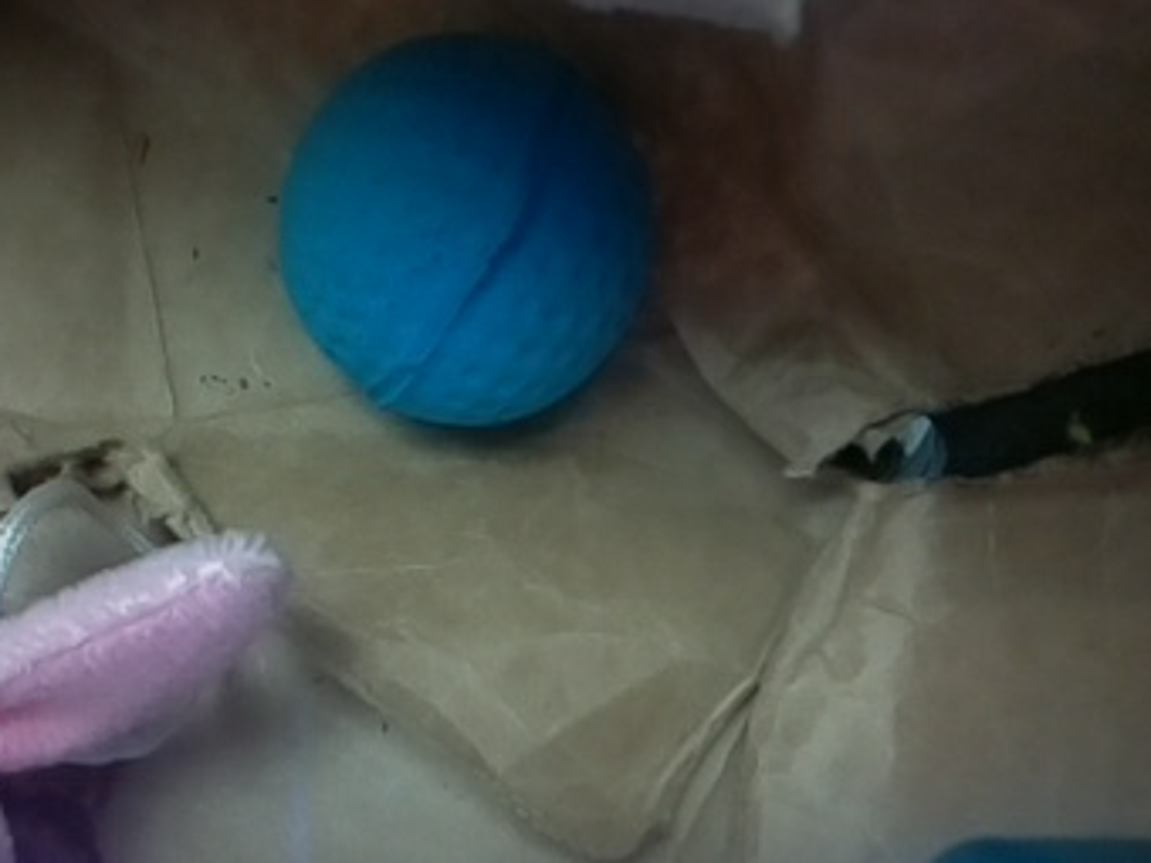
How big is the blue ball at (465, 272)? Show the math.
Actual size ~ 3.9 cm
Edges: (465, 38), (465, 428)
Size in pixels = 428 - 38 = 390 px
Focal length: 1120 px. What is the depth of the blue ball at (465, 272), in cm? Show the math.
Distance = focal length * actual size / size in pixels = 1120 * 3.9 / 390 = 11.2 cm
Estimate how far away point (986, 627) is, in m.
0.11
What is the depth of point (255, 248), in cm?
13.6
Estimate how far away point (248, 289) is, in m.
0.14
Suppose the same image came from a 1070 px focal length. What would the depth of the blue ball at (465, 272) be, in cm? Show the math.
Distance = focal length * actual size / size in pixels = 1070 * 3.9 / 390 = 10.7 cm
